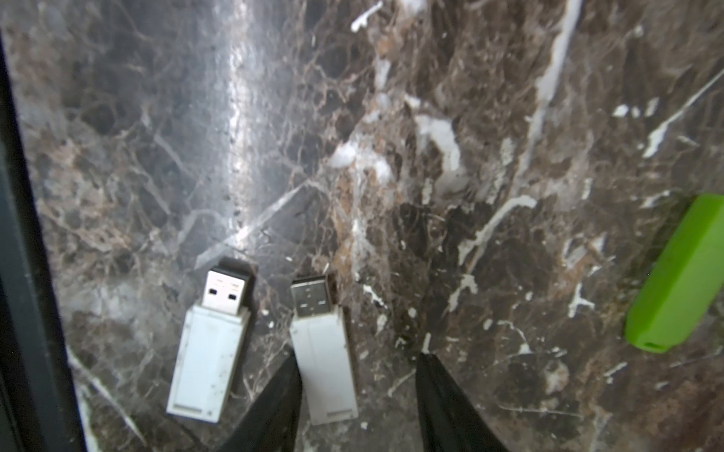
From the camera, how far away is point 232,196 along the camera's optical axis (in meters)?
0.08

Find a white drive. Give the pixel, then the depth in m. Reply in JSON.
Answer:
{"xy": [321, 344], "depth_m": 0.089}

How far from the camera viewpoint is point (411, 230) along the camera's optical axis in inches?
3.41

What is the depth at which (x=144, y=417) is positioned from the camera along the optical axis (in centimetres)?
9.8

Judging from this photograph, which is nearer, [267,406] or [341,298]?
[267,406]

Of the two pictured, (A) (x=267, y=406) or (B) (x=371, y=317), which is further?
(B) (x=371, y=317)

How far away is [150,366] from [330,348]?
0.219 ft

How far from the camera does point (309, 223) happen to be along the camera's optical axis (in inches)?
3.28

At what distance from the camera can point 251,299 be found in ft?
0.29

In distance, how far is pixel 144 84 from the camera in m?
0.07

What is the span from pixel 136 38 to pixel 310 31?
0.05m

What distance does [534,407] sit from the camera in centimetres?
11.2

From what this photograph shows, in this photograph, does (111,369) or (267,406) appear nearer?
(267,406)

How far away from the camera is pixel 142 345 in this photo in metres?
0.09

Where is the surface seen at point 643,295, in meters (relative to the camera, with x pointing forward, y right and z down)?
(0.098, 0.110, 0.026)

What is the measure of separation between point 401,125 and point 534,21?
0.05m

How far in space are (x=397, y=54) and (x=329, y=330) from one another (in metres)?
0.08

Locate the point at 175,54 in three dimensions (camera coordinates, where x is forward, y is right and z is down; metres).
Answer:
(0.069, -0.050, -0.043)
